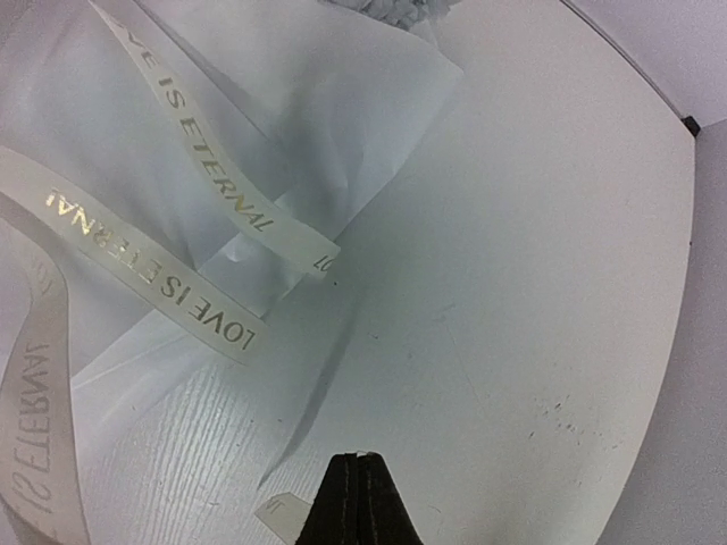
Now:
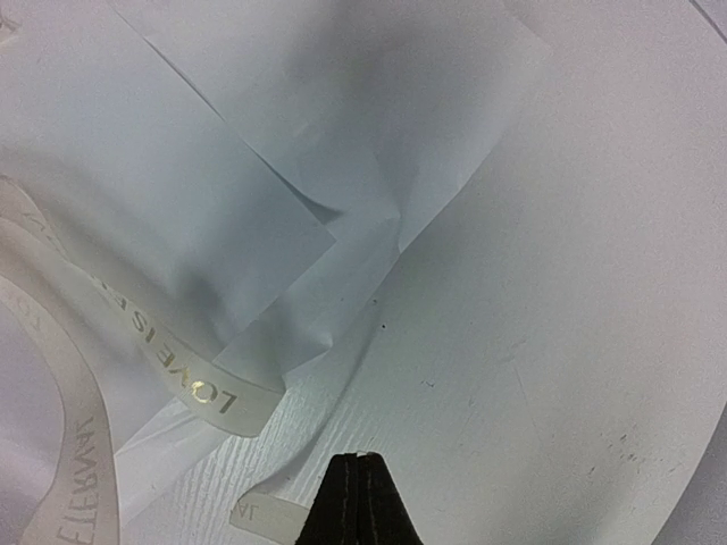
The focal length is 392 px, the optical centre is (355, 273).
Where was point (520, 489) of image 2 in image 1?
[463, 447]
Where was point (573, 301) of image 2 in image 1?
[495, 275]
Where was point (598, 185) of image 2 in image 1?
[514, 184]
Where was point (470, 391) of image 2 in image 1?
[409, 345]
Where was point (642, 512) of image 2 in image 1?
[589, 488]
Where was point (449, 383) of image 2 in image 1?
[390, 336]
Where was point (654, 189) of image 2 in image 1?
[568, 189]
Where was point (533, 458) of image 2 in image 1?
[472, 415]
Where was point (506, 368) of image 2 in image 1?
[439, 327]
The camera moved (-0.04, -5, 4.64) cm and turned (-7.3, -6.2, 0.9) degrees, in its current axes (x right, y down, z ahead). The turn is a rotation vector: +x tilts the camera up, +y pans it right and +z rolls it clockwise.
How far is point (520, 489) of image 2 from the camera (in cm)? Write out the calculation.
Same point in image 1: (463, 447)
Lens distortion: too large to triangulate
Depth by eye: about 21.2 cm
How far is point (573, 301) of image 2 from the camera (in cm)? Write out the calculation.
Same point in image 1: (495, 275)
Lens distortion: too large to triangulate
Depth by eye: about 20.7 cm
